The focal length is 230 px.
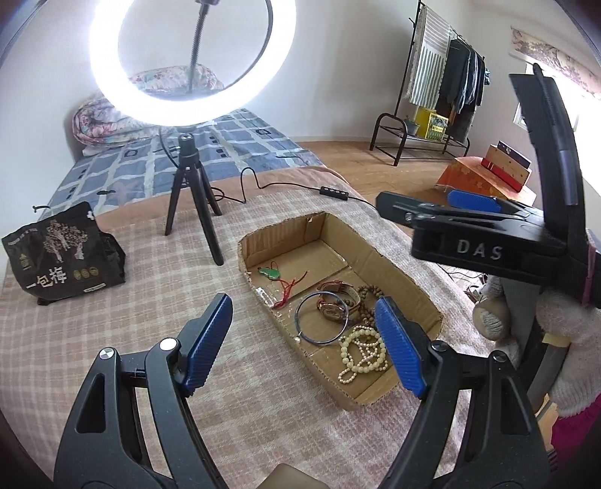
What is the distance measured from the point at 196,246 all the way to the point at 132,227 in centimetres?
16.4

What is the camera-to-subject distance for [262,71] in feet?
0.810

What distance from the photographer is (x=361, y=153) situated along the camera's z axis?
70.19 inches

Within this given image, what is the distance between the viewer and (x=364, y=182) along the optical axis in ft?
4.546

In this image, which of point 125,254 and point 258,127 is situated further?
point 258,127

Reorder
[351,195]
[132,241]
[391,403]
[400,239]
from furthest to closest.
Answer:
1. [351,195]
2. [400,239]
3. [132,241]
4. [391,403]

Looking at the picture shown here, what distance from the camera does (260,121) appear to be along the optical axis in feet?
3.581

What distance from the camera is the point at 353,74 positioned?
154.8 cm

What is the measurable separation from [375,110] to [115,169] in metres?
2.119

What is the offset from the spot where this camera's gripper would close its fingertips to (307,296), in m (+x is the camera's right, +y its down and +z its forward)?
(0.009, 0.045, 0.172)

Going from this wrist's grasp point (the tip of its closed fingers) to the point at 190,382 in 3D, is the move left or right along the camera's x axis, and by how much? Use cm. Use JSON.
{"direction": "left", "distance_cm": 3.8}

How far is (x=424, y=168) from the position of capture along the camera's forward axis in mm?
1802

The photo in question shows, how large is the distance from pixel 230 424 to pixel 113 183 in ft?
2.261

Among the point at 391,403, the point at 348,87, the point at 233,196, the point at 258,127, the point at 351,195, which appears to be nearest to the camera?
the point at 391,403

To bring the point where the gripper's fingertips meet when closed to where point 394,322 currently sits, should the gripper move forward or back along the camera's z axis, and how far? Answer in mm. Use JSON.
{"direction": "back", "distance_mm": 36}

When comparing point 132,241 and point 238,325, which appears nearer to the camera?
point 238,325

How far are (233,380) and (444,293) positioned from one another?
1.205 feet

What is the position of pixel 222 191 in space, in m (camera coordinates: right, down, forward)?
(-0.182, -0.106, 0.507)

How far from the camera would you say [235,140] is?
32.57 inches

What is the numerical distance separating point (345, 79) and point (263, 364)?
1.997 m

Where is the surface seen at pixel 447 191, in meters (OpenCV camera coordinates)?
(1.052, -0.332, 1.408)

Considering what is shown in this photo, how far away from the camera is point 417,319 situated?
11.16 inches

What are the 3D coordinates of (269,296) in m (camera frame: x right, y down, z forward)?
(-0.043, 0.081, 0.310)

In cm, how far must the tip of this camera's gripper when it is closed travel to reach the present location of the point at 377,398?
14.3

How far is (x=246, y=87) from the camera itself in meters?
0.253

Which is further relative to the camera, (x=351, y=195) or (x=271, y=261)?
(x=351, y=195)

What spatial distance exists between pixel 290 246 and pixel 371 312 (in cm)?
16.6
